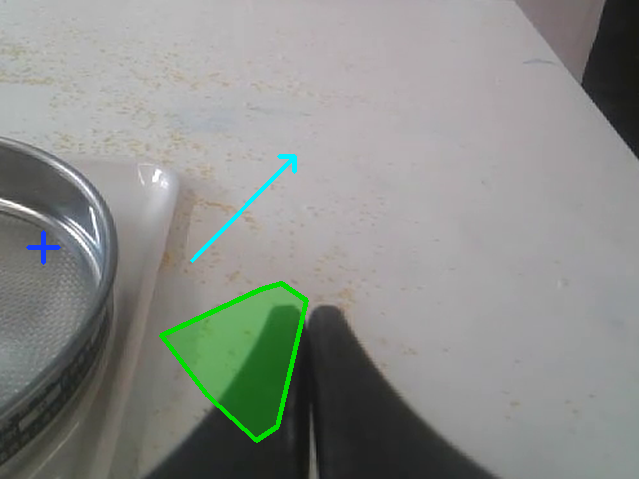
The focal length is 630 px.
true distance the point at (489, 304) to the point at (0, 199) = 276 millimeters
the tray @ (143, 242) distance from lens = 357 millimeters
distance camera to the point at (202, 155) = 431 millimeters
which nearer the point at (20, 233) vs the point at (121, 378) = The point at (121, 378)
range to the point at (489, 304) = 346 millimeters
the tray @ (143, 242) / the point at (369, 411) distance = 294 millimeters
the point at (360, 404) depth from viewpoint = 84 millimeters
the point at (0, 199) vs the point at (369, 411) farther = The point at (0, 199)
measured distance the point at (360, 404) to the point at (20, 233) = 311 millimeters
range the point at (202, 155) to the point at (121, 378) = 186 millimeters
